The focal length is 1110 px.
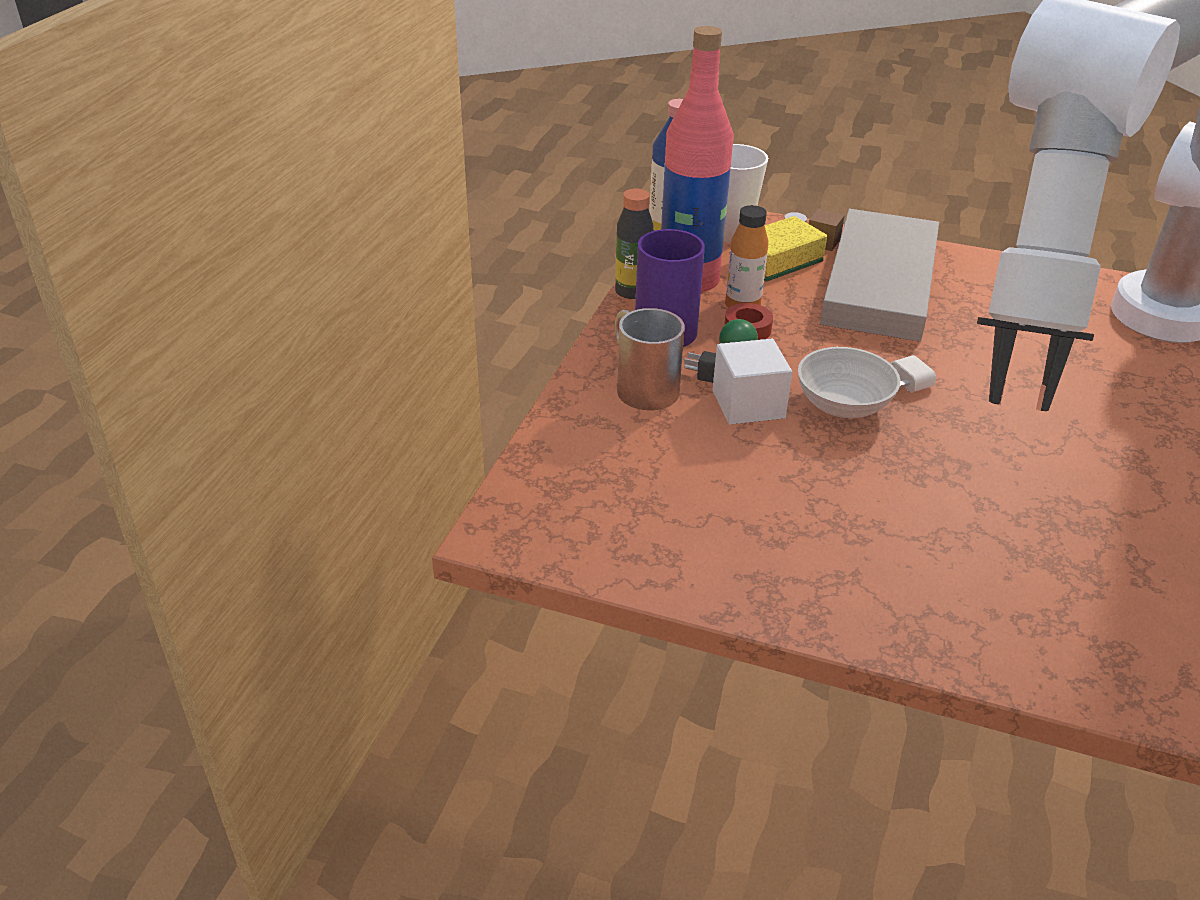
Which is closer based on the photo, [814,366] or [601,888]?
[814,366]

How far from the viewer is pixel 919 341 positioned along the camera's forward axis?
1.269m

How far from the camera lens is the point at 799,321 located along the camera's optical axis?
1299mm

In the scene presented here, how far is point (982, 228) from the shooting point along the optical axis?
3.241 meters

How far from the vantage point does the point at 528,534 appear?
1009mm

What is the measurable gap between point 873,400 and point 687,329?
0.220 meters

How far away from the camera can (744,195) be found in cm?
139.7

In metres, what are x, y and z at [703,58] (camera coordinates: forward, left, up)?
(1.190, -0.111, 0.420)

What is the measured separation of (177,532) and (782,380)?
2.122 feet

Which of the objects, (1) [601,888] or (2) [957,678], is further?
(1) [601,888]

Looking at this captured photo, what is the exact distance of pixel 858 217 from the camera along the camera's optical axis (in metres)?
1.434

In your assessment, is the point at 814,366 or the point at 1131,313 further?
the point at 1131,313

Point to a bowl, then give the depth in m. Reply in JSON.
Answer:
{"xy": [848, 381], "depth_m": 1.192}

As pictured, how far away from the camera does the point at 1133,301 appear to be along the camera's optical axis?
50.45 inches

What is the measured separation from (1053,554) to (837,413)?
24.8 centimetres

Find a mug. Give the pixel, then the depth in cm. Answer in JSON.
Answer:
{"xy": [649, 362], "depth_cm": 112.1}

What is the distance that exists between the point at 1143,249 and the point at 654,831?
2.372 m

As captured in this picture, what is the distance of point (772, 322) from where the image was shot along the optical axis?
4.159 ft

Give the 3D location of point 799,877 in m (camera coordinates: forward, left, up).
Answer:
(1.635, -0.294, -0.630)
